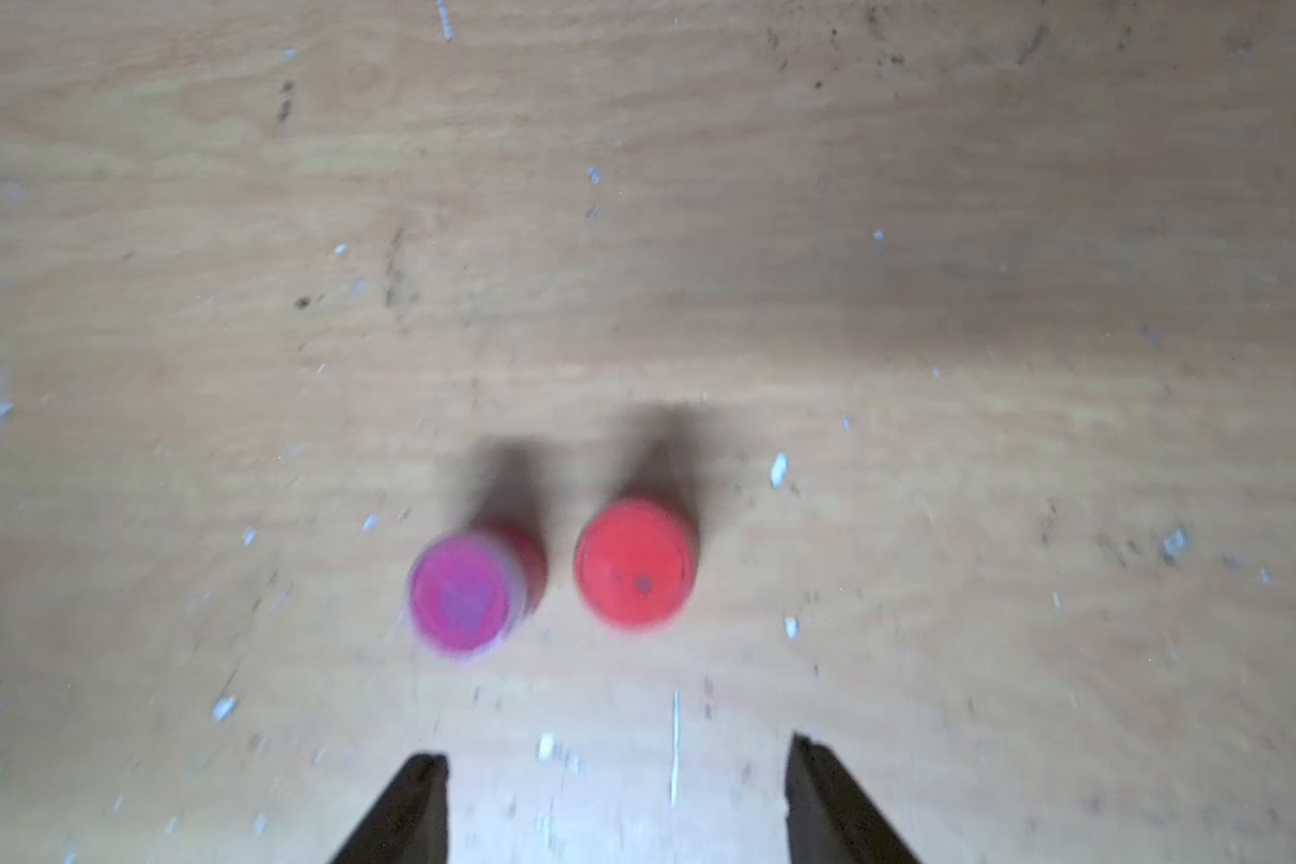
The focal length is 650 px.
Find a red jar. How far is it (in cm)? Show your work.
Position in the image: (634, 566)
Edge pixels: (575, 563), (697, 563)
Span in the image = 697 − 575 = 122 px
Actual span ≈ 3.2 cm
Distance from the camera = focal length × actual span ÷ span in the image = 650 × 3.2 ÷ 122 = 17.0 cm
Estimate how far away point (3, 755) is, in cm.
24.2
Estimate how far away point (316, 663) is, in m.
0.222
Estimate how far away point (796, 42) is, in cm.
20.5
